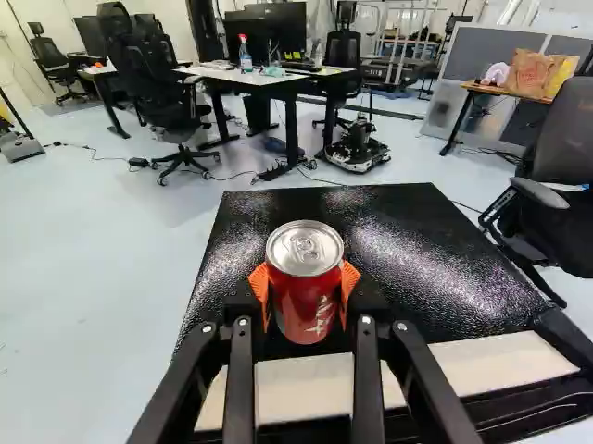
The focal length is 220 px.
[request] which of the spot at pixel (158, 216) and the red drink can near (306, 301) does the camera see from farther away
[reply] The spot at pixel (158, 216) is further away.
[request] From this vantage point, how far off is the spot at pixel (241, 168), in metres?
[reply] That's 2.287 m.
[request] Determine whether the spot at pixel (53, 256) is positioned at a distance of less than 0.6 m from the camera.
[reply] No.
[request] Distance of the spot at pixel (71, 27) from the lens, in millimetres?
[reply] It's 3827 mm away.
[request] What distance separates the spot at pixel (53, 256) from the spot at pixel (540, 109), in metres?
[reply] Roughly 4.436 m.
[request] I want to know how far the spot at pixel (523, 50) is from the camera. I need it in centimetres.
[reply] Somewhere near 169.9 cm.
